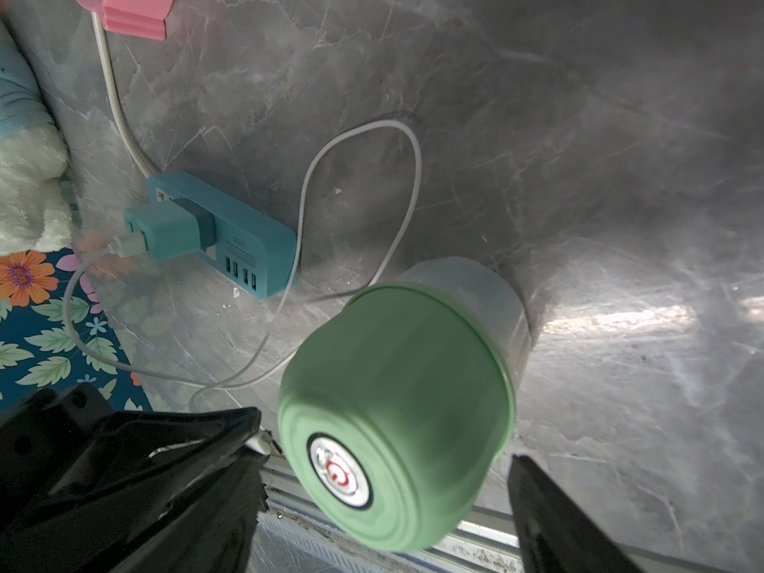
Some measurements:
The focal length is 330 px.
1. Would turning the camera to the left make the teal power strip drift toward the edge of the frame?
No
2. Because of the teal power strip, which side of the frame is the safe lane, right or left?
Right
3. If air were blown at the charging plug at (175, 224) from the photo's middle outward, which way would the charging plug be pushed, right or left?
Left
